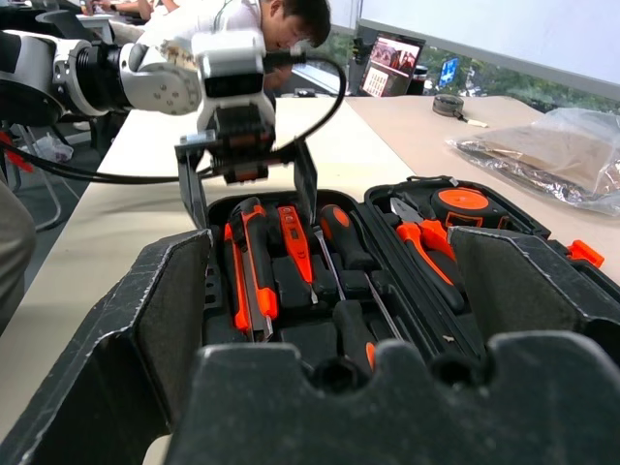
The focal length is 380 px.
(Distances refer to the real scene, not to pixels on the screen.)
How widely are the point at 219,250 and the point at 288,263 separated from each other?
5.6cm

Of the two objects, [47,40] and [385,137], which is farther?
[385,137]

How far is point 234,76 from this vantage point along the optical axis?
0.790 feet

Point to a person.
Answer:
(281, 15)

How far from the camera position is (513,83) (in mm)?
999

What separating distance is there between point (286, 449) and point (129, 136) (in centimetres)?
58.4

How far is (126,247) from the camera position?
0.328 metres

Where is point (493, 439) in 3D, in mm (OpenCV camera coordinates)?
(19, 21, 38)

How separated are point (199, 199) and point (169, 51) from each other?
0.144 metres

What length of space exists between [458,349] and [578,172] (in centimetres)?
33.4

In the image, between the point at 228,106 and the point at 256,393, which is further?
the point at 228,106

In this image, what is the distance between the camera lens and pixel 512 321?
73 mm

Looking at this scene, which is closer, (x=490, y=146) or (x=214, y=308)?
(x=214, y=308)

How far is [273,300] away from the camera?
248 millimetres

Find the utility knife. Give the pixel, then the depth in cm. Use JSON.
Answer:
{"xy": [257, 254], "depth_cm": 28.2}

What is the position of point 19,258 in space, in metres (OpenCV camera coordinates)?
(-0.225, 0.022, 0.298)

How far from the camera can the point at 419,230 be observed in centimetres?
32.4

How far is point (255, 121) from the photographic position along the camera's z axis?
27.2 centimetres

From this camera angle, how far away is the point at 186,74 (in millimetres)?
327
